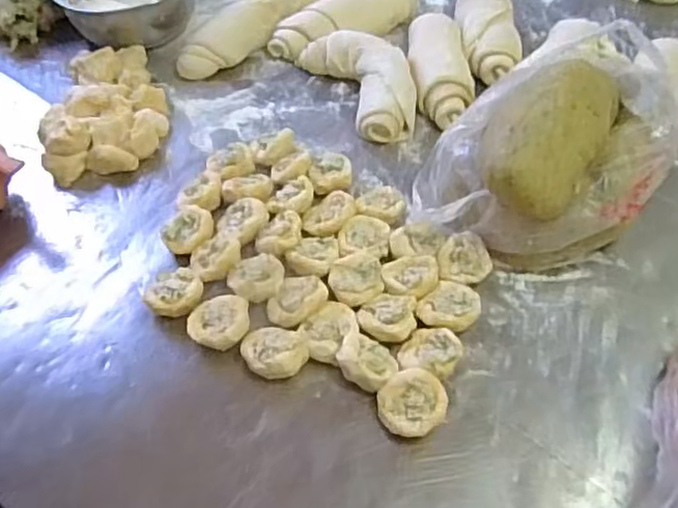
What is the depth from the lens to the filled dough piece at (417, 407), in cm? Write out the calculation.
Opposite edges: (376, 402), (448, 402)
Actual span parallel to the image plane ≈ 5.6 cm
Span in pixels = 448 - 376 = 72 px
Focal length ≈ 640 px
Distance = focal length · actual span / span in pixels = 640 · 5.6 / 72 = 49.8 cm
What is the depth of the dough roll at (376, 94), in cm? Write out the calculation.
Opposite edges: (323, 36), (412, 133)
Actual span parallel to the image plane ≈ 15.7 cm
Span in pixels = √((412 - 323)² + (133 - 36)²) = 132 px
Distance = focal length · actual span / span in pixels = 640 · 15.7 / 132 = 76.1 cm
